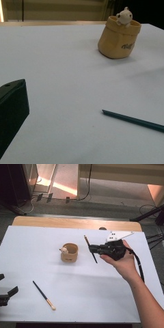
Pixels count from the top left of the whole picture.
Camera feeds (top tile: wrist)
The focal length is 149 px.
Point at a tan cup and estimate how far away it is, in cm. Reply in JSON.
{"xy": [119, 39], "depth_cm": 30.7}
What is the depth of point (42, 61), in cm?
27.7
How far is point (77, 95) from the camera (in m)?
0.22
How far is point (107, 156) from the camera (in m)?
0.15
